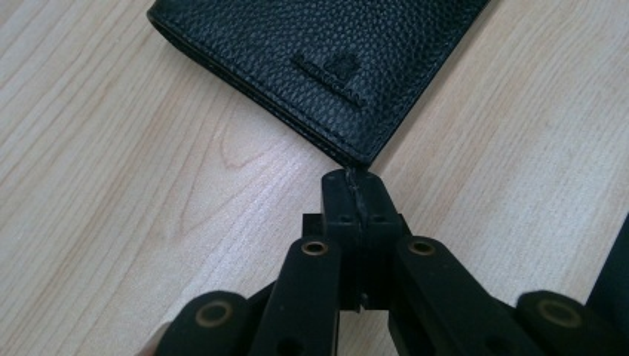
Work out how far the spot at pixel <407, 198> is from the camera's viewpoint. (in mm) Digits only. 113
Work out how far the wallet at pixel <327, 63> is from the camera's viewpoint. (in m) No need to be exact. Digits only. 0.10
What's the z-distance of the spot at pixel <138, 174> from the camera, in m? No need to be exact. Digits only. 0.12
